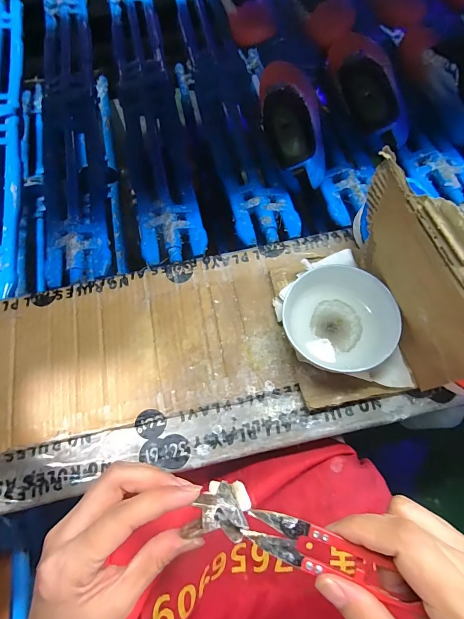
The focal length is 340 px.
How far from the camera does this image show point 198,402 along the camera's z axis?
1.192ft

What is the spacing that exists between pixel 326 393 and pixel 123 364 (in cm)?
22.6

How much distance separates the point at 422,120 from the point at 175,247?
47.5cm

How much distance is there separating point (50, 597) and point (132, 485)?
63 millimetres

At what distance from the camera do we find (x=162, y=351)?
1.265 ft

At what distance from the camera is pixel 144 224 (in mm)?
503

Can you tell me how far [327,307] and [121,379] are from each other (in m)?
0.243

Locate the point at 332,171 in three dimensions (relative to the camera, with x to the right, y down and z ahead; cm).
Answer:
(15.8, -21.7, 52.5)

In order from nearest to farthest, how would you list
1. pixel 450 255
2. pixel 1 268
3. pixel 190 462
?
pixel 450 255, pixel 190 462, pixel 1 268

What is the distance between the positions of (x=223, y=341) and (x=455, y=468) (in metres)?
0.918

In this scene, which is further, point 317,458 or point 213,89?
point 213,89

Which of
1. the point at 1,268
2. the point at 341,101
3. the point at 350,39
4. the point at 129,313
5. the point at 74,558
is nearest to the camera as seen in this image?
the point at 74,558

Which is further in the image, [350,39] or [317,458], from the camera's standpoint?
[350,39]

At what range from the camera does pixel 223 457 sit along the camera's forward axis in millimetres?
345

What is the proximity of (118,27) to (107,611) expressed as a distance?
918mm

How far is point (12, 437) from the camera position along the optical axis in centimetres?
35.9

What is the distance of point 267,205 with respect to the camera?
0.495 metres

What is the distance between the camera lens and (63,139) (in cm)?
57.9

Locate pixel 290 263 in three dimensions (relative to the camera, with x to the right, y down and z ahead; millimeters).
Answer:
(73, -57, 416)

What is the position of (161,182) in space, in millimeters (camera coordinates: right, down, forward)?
(-112, -201, 531)

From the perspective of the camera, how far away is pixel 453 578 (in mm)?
154

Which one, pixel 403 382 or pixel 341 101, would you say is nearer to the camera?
pixel 403 382

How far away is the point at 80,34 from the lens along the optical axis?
68.4cm
